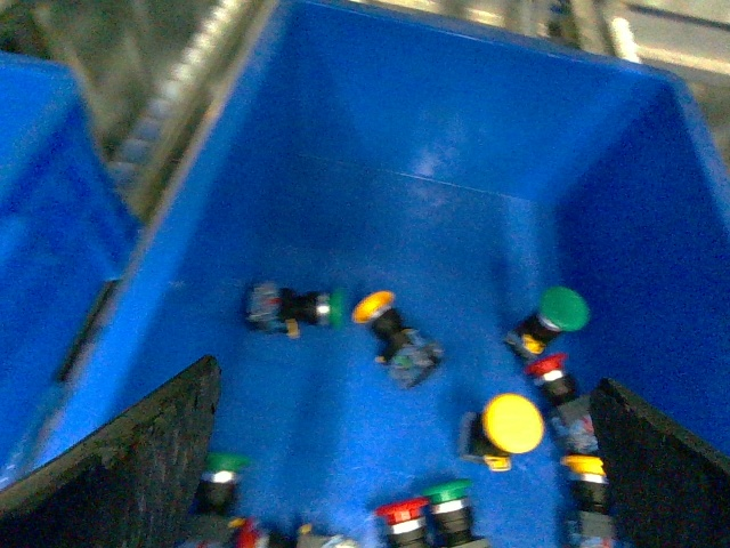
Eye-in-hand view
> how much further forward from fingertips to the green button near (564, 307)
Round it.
22 centimetres
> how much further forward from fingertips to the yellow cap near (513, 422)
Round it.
14 centimetres
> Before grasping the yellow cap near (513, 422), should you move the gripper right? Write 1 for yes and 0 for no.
1
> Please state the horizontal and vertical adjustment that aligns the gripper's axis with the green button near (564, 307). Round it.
15 centimetres right, then 13 centimetres down
